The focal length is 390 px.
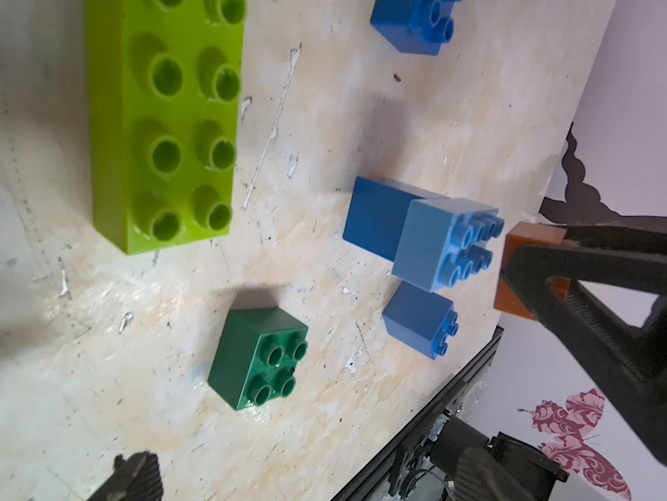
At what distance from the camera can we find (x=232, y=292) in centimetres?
15.3

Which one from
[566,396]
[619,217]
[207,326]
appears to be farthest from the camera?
[566,396]

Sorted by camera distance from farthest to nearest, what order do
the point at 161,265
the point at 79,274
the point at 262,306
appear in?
the point at 262,306
the point at 161,265
the point at 79,274

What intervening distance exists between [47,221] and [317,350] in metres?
0.16

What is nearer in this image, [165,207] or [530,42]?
[165,207]

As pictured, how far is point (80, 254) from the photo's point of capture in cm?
10.1

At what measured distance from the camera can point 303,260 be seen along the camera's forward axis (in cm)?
18.5

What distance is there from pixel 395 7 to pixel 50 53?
12.8 cm

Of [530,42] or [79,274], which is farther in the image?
[530,42]

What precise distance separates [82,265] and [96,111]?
0.128 ft

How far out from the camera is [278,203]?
0.16 meters

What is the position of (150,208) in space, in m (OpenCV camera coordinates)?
(-0.044, -0.009, 0.091)

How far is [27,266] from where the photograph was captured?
9.2 centimetres

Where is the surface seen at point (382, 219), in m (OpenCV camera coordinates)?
(0.023, -0.014, 0.191)

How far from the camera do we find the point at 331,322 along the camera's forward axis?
0.23 meters

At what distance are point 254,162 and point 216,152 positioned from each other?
0.125 ft

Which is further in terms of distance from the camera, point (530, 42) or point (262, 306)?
point (530, 42)

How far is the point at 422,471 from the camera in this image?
0.48 meters

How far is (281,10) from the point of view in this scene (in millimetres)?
129

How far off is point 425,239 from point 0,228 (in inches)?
5.42

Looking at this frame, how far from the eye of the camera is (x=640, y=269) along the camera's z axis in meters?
0.14

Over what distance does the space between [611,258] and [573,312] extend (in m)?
0.02

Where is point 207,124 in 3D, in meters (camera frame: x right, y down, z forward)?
(-0.032, -0.030, 0.098)
